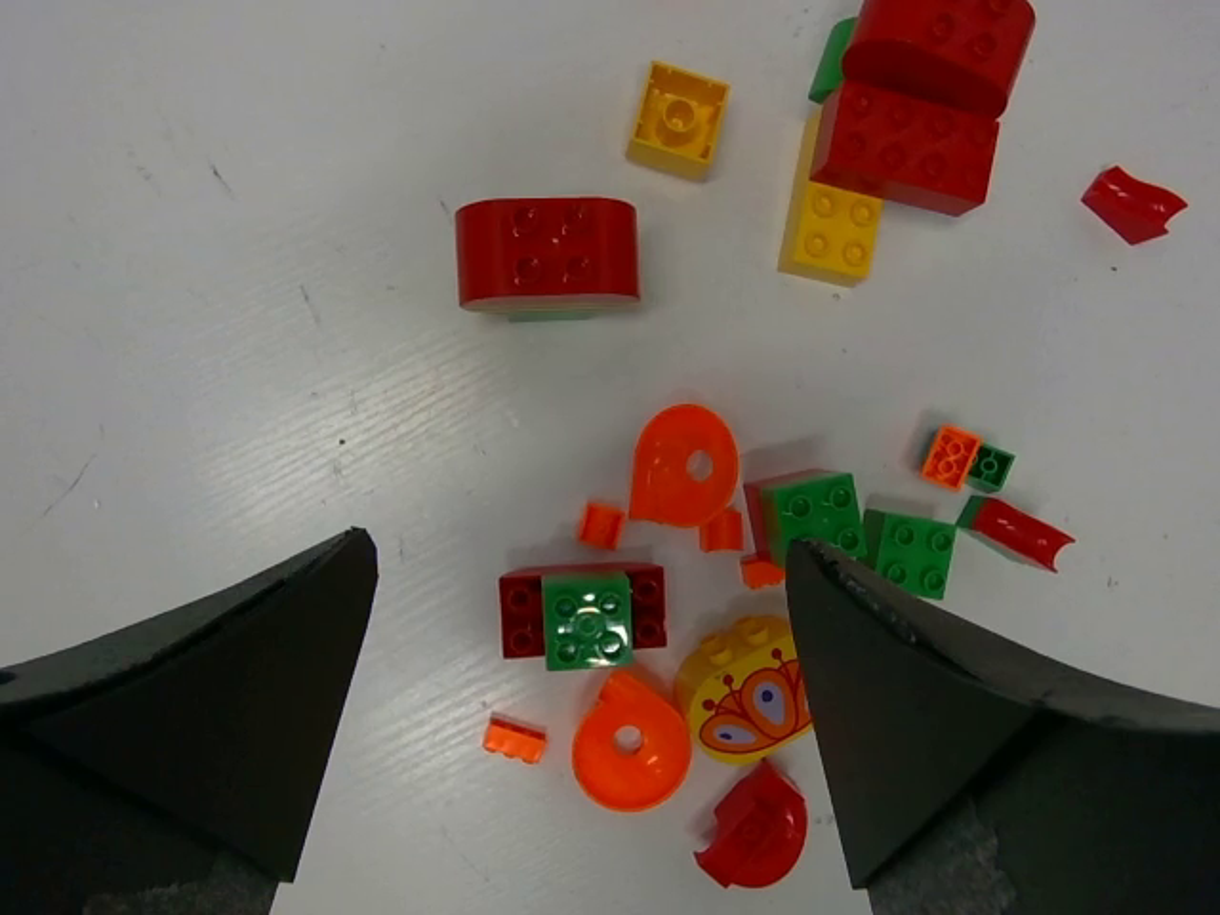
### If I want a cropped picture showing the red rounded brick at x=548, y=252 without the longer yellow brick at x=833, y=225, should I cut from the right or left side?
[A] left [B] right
B

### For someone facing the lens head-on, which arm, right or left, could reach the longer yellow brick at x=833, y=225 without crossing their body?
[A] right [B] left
B

